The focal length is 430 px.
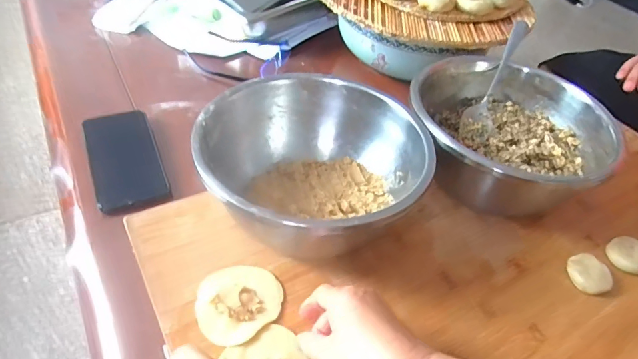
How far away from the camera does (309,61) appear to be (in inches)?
29.52

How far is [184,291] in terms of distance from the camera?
1.337 feet

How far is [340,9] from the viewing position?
24.88 inches

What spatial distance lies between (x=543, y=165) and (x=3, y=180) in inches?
45.94

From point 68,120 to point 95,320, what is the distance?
0.29 meters

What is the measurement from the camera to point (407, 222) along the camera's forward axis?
19.49 inches

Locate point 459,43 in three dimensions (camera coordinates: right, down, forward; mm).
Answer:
(198, -191, 594)

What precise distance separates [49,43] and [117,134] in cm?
28.6

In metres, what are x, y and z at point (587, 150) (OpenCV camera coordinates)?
(0.341, -0.037, 0.523)

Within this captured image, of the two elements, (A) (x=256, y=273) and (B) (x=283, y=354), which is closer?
(B) (x=283, y=354)

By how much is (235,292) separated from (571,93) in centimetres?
47.7

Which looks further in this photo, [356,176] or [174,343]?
[356,176]

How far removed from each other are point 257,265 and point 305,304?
0.264ft

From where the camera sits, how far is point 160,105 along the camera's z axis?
0.62m

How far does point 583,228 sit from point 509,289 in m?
0.15

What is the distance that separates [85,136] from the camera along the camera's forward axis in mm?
552

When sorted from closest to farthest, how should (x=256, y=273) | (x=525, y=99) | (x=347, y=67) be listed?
(x=256, y=273)
(x=525, y=99)
(x=347, y=67)

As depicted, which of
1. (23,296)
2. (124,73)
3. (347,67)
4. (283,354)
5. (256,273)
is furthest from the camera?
(23,296)

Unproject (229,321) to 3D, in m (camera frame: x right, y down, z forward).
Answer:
(-0.077, 0.124, 0.384)

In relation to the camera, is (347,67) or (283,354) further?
(347,67)

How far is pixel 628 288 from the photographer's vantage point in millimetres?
437

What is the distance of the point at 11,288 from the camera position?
2.907 feet

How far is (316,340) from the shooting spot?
1.093 feet
